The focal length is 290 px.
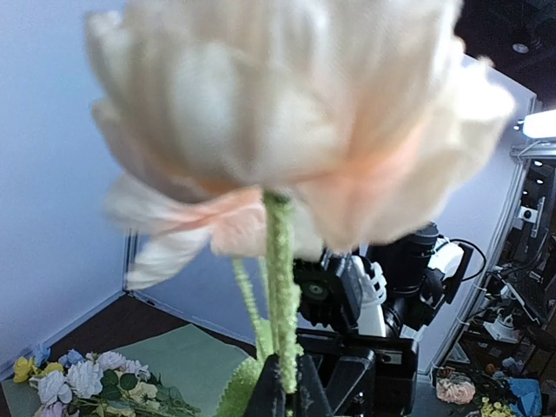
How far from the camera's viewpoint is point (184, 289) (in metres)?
0.850

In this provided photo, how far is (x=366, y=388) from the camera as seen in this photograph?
0.478ft

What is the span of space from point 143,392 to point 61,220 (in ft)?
1.338

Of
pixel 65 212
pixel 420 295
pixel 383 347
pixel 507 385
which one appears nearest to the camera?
pixel 383 347

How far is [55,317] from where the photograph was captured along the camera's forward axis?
1.737ft

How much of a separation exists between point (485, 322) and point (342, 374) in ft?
4.429

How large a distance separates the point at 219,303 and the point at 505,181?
894mm

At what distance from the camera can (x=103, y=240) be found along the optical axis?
704 mm

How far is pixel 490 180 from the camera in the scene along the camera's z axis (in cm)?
64.8

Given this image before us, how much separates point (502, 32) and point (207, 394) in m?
2.911

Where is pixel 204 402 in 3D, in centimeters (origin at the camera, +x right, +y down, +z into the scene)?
(-16.6, 38.2, 50.6)

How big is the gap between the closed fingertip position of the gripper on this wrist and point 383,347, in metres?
0.102

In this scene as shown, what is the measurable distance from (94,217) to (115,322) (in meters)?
0.285

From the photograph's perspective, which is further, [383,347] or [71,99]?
[71,99]

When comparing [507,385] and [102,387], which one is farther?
[507,385]

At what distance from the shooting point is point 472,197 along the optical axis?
665 millimetres

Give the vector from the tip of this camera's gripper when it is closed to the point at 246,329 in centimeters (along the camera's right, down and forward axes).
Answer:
(-11.7, 28.3, 73.4)

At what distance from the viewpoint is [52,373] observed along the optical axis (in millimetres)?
330

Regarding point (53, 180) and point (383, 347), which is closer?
point (383, 347)

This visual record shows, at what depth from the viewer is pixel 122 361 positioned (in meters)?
0.468

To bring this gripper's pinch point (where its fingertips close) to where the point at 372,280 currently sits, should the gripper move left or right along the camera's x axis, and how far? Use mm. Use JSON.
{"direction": "right", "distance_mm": 50}

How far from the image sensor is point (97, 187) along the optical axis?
0.631 metres

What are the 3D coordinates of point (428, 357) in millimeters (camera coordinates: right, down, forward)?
(447, 436, 766)

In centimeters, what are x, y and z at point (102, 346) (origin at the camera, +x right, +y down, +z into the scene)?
(-43.8, 30.9, 56.3)

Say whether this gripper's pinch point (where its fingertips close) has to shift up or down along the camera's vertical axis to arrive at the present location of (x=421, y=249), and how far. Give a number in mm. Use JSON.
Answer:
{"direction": "up", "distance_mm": 28}

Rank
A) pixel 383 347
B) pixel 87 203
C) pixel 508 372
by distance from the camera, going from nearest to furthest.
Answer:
pixel 383 347
pixel 87 203
pixel 508 372

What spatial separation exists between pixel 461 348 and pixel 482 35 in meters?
2.356
